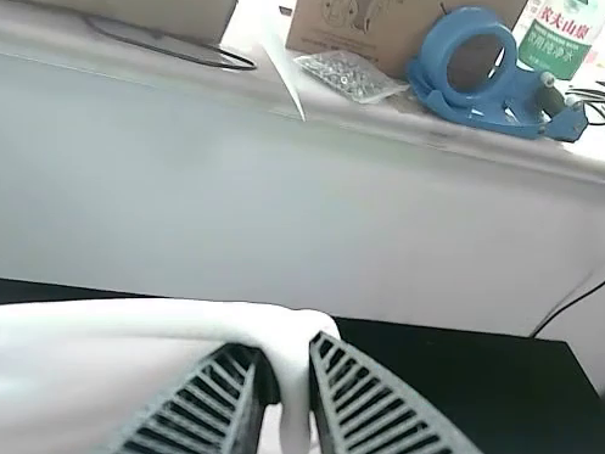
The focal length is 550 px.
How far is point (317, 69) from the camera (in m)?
0.44
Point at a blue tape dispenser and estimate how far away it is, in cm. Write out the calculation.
Position in the image: (519, 102)
Edge pixels: (431, 30), (535, 137)
Span in pixels = √((535 − 431)² + (137 − 30)²) = 149 px
Physical span ≈ 13.0 cm
Depth = focal length × physical span ÷ span in pixels = 550 × 13.0 ÷ 149 = 48.0 cm
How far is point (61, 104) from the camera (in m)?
0.44
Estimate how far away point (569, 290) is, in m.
0.62
